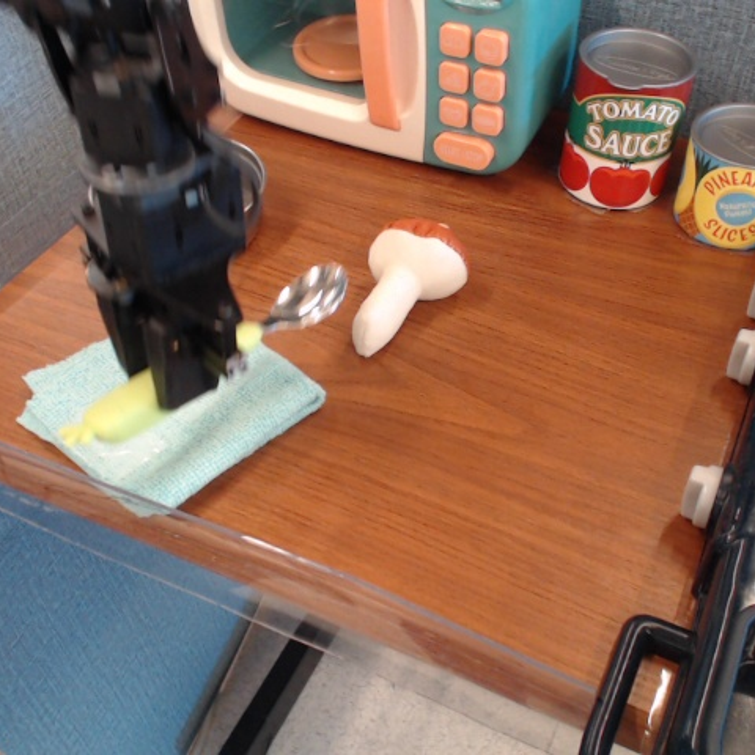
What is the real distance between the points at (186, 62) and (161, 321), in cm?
9.8
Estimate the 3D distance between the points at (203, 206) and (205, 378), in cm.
8.0
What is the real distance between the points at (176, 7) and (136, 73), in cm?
2.7
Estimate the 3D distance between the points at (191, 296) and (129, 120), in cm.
6.8
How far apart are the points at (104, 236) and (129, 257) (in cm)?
3.0
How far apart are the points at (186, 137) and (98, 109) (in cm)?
3.0
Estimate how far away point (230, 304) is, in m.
0.356
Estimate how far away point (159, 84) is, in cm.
32.0
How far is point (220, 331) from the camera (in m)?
0.354
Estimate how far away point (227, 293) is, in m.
0.361
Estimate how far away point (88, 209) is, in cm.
39.5
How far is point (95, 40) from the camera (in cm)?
33.9
